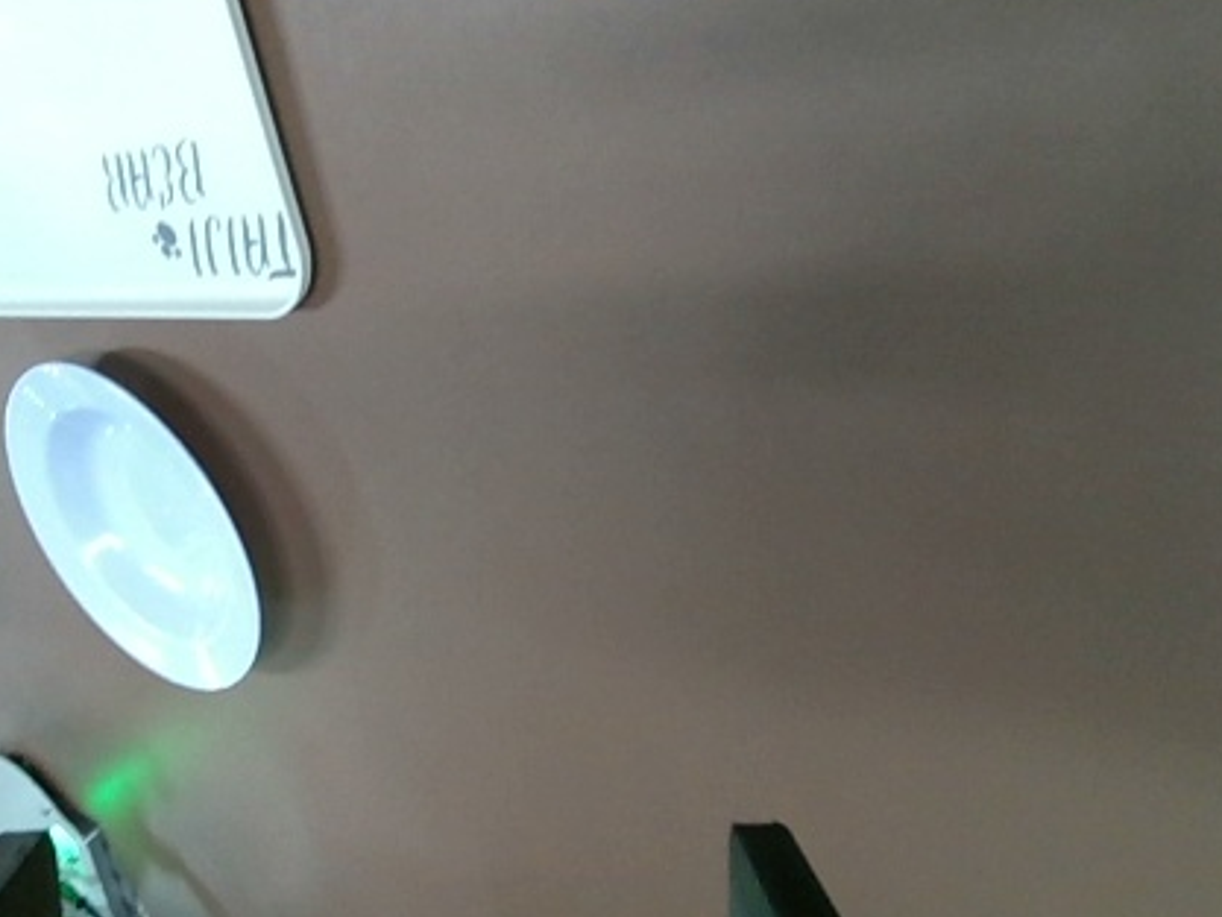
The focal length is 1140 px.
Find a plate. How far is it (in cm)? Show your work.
Position in the image: (124, 511)
Endpoints: (22, 379), (243, 674)
Apparent span = √((243 − 22)² + (674 − 379)²) = 369 px
Physical span ≈ 21.5 cm
Distance = focal length × physical span / apparent span = 1140 × 21.5 / 369 = 66.4 cm
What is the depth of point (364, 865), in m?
0.744
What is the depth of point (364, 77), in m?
0.451
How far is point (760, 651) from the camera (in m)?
0.458
